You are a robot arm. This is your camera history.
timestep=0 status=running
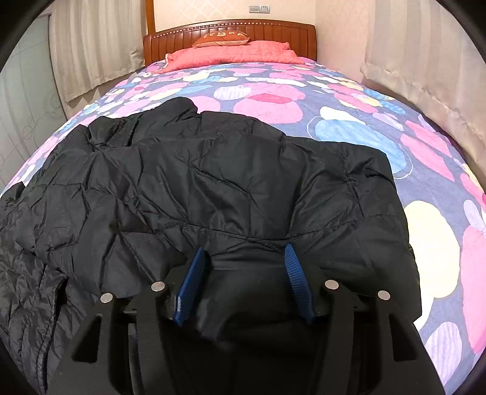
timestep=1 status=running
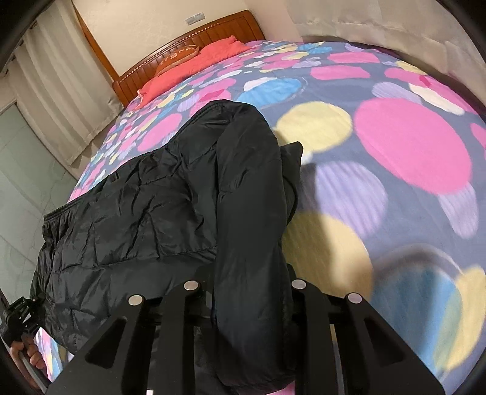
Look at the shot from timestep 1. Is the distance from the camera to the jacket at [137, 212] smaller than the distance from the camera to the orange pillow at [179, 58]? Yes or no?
yes
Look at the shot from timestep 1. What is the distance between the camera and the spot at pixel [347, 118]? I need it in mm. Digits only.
189
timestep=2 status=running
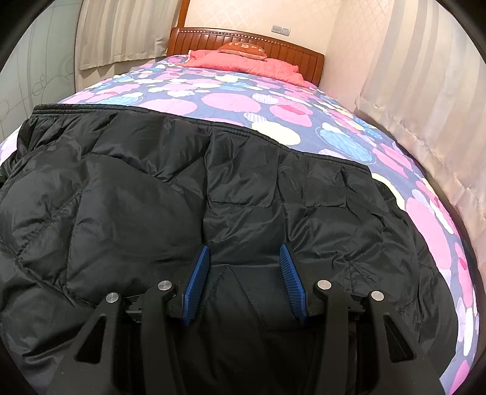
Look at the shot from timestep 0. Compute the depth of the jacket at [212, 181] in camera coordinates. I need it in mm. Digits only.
129
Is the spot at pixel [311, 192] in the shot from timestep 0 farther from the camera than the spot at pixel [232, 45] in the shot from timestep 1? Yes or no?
no
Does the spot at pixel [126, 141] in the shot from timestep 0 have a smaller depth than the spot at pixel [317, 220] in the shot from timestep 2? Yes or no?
no
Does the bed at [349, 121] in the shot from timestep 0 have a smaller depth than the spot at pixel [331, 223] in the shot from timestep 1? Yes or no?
no
